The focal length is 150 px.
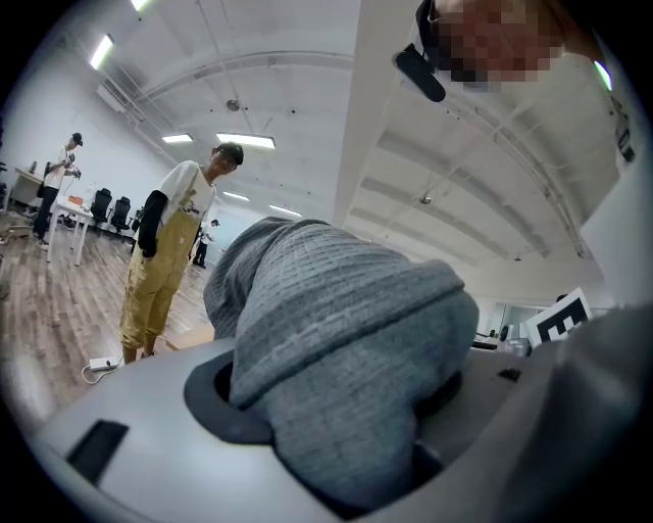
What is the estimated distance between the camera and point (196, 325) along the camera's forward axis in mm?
1527

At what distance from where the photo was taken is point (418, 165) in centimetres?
231.8

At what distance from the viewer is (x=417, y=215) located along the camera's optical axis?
3.73 meters

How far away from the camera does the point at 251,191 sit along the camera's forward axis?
514.0cm

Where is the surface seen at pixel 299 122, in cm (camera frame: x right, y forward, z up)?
(-46.0, 219.7, 243.6)

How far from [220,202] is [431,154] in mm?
6461

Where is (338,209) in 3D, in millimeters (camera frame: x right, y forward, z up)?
(178, 2060, 669)

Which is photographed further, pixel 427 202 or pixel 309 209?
pixel 309 209

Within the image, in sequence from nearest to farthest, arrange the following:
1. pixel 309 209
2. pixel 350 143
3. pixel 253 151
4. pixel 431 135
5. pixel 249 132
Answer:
pixel 350 143
pixel 431 135
pixel 249 132
pixel 253 151
pixel 309 209

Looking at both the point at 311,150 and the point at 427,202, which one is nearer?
the point at 427,202

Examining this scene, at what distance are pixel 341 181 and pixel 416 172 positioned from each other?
6.988 ft

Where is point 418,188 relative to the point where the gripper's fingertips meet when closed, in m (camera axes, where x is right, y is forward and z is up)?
(2.016, 2.756, 1.569)

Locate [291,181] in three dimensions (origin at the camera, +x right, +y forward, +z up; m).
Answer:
(-1.038, 4.365, 2.362)

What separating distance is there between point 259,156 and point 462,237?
6165mm

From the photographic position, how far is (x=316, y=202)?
5.12m

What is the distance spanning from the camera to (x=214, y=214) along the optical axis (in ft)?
15.97

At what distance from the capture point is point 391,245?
589.1 cm

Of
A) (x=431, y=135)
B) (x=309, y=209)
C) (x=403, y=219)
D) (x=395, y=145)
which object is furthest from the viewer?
(x=309, y=209)

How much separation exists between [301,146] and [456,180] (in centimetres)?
309.8

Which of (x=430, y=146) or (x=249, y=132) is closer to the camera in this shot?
(x=430, y=146)

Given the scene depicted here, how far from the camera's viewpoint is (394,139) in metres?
1.98

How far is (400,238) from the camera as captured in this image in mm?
5164

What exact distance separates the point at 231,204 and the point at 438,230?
7122 millimetres

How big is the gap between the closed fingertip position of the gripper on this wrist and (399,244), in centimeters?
622.0

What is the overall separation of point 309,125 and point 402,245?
507.5cm

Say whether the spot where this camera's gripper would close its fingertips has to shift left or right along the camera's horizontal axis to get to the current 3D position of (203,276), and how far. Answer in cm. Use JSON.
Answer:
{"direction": "left", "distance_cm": 318.7}
